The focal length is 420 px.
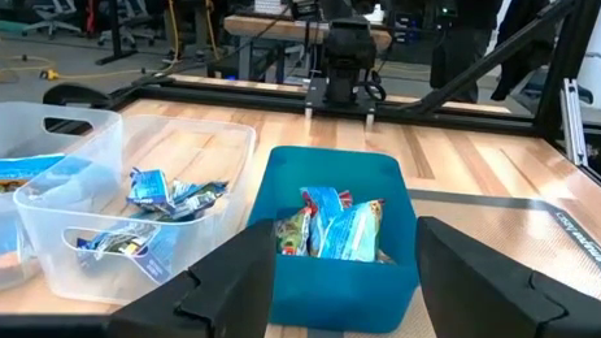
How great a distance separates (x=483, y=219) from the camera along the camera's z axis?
1.513 feet

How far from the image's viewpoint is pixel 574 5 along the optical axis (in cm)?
64.6

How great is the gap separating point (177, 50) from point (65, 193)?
11.260ft

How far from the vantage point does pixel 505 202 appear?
0.50 meters

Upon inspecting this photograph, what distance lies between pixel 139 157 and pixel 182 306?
51.1cm

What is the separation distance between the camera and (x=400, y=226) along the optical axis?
1.188 feet

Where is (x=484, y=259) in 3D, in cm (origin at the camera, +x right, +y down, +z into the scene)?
(3.5, 1.7, 7.8)

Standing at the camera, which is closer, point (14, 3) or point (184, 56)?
point (184, 56)

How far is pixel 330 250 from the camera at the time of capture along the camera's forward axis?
331mm

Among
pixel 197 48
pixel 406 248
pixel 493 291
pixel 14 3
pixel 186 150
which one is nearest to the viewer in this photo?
pixel 493 291

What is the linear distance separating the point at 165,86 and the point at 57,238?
572 millimetres

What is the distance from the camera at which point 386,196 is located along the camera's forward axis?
1.418 feet

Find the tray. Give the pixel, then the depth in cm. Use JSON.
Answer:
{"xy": [334, 306], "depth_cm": 28.5}

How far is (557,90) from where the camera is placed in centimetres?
69.1

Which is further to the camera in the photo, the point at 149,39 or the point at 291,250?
the point at 149,39

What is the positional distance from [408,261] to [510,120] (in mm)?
567

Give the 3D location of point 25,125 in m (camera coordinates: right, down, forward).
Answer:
(-0.297, -0.047, 0.457)

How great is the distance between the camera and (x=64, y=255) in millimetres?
297
